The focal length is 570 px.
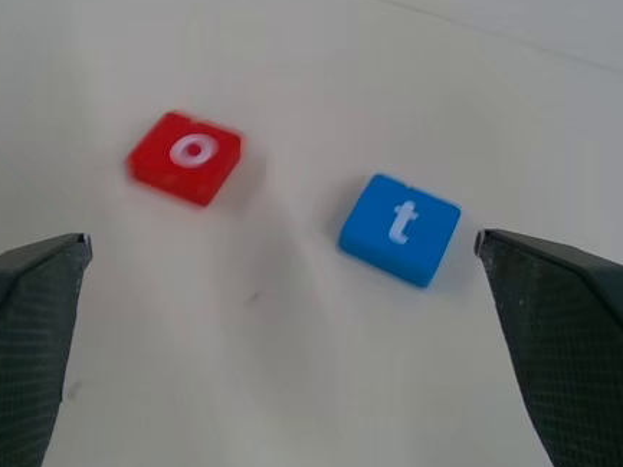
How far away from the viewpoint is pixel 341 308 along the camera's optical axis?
18.6 cm

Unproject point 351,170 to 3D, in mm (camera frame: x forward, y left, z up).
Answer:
(224, -15, 25)

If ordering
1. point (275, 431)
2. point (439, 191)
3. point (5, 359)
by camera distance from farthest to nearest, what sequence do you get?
point (439, 191)
point (275, 431)
point (5, 359)

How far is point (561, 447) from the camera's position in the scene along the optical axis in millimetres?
82

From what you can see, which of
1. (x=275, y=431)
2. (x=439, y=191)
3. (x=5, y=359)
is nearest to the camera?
(x=5, y=359)

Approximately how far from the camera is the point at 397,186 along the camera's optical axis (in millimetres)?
204

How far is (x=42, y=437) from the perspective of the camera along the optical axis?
79 mm

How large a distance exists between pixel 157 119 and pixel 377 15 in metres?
0.13

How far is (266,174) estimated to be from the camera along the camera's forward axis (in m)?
0.22

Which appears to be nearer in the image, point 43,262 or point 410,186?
point 43,262

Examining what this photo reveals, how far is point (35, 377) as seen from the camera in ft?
0.24

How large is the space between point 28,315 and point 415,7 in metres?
0.28

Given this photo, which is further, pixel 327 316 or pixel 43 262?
pixel 327 316

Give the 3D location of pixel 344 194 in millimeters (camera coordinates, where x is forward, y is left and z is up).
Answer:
(216, -12, 15)

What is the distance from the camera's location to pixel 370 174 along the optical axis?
0.22 metres

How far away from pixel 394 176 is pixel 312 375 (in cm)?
8.9

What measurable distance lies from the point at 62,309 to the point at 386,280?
12.5 cm

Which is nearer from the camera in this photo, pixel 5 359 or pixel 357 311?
pixel 5 359

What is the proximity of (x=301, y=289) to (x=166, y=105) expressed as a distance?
107 millimetres

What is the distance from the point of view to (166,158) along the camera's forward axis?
20.4 centimetres

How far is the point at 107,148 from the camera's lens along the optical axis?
0.22 meters

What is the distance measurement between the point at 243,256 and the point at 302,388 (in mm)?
51

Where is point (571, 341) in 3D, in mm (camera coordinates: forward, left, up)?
(79, -34, -14)
